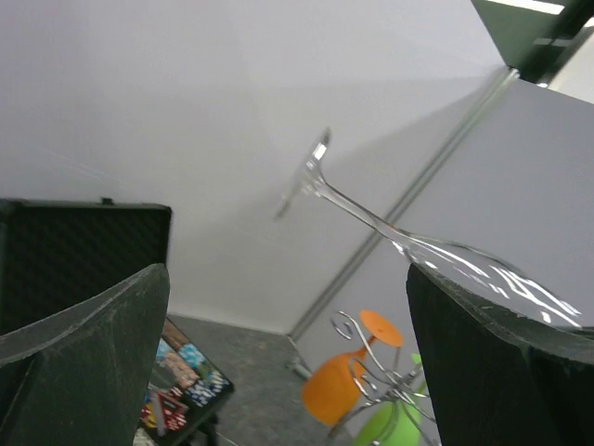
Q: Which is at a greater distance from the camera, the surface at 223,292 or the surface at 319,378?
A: surface at 223,292
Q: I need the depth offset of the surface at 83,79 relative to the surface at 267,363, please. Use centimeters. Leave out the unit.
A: -38
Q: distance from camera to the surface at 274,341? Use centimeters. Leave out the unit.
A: 109
